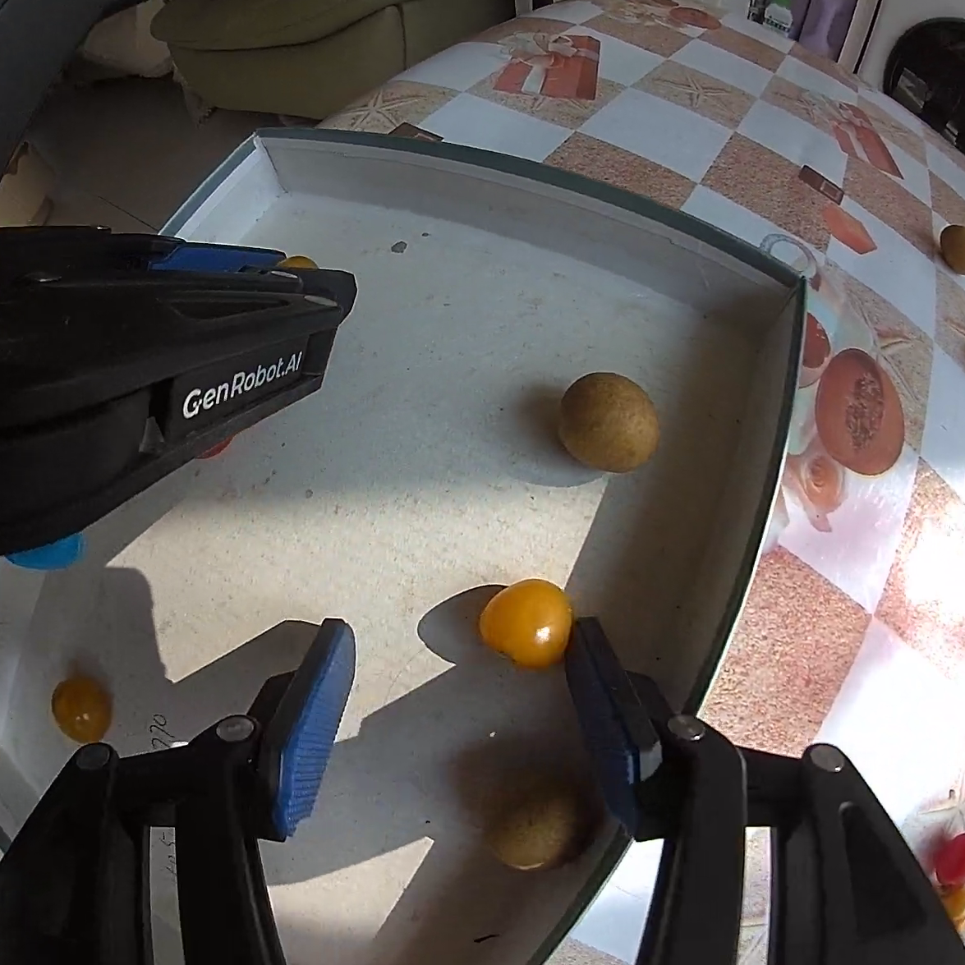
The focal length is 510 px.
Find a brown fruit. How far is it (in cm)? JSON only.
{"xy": [604, 420], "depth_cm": 11.8}
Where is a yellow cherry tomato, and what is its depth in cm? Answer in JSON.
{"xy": [527, 619], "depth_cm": 10.8}
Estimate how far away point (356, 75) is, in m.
0.698
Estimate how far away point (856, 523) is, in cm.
12.7
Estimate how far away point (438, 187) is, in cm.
15.5
